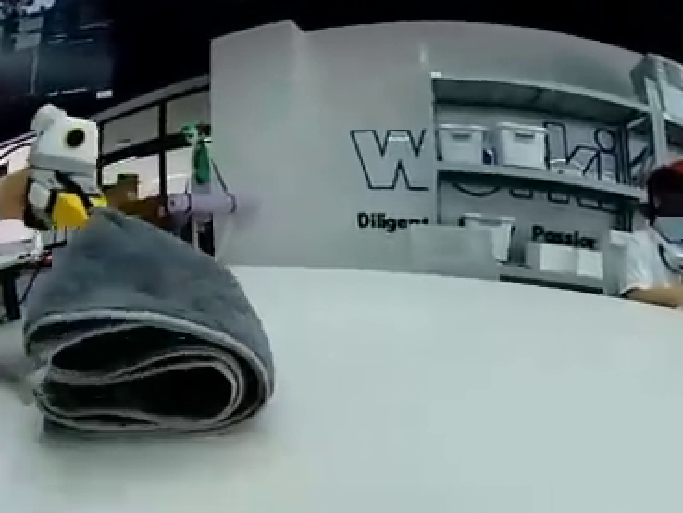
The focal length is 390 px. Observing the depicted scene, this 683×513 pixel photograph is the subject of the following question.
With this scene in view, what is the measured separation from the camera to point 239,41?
286.6 cm

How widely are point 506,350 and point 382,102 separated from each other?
2649mm

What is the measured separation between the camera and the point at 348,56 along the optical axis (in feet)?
9.140

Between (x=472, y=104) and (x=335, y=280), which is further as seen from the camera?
(x=472, y=104)

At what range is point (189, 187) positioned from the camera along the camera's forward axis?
2479 millimetres

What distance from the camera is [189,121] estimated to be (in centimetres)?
372.5

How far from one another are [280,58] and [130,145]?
2.237 meters

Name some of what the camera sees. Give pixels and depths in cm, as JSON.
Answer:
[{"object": "table", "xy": [461, 419], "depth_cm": 28.3}, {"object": "towel", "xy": [143, 336], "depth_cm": 23.4}]

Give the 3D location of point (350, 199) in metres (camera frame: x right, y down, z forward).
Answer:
(0.075, -0.429, 2.896)

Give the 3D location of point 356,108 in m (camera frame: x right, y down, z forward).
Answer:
(0.143, -1.132, 2.823)

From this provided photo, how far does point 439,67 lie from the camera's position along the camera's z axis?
2.653m

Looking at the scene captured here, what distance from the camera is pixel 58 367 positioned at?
206mm

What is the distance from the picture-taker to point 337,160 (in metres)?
2.888

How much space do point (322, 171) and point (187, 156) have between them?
171.4cm

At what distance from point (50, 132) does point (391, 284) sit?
0.808 metres

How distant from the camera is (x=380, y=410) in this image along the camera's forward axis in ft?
0.979

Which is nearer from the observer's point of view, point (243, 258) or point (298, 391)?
point (298, 391)

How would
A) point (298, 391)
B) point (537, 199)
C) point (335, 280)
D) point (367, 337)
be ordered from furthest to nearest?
point (537, 199) → point (335, 280) → point (367, 337) → point (298, 391)
